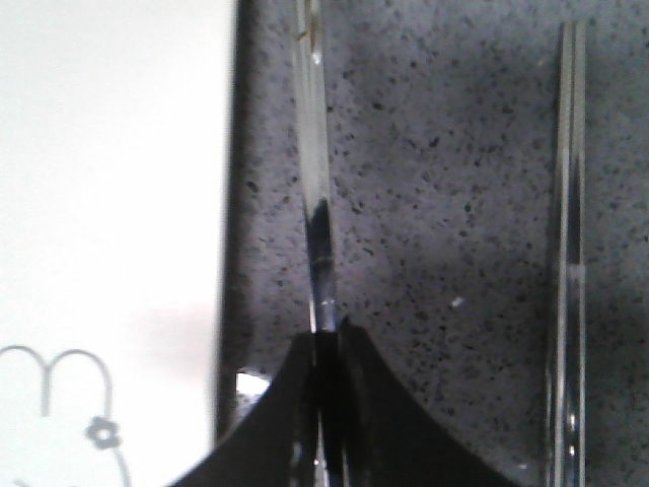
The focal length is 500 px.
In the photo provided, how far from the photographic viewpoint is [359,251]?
164mm

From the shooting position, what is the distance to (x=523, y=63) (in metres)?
0.161

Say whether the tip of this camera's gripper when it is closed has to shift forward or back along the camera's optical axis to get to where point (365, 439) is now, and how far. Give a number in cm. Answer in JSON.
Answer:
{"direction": "back", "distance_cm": 4.3}

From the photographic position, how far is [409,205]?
0.163 meters

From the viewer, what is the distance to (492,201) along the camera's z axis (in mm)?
161

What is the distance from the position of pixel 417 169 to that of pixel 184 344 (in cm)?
9.6

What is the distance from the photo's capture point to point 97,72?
0.563 feet

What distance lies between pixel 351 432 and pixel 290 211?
0.083 meters

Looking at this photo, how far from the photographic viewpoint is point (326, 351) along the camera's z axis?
0.103 m

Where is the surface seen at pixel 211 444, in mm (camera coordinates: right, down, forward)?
(-36, 70, 165)

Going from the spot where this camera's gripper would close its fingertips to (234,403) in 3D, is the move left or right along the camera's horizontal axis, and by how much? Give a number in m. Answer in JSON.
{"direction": "left", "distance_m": 0.032}

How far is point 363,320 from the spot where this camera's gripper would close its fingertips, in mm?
48

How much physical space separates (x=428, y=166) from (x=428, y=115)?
1.7 cm

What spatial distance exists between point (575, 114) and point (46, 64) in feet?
0.576

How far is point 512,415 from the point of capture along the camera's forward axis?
0.159 metres

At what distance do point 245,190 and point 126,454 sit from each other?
0.316 feet

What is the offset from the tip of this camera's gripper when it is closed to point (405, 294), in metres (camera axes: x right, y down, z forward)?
(0.024, -0.011, 0.046)

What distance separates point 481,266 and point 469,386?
0.126ft

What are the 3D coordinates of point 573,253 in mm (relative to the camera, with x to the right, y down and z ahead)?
(79, 7, 158)

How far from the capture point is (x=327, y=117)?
16.6 centimetres

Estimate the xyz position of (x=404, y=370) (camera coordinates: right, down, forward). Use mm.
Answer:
(27, 45, 162)

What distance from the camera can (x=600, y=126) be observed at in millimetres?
159
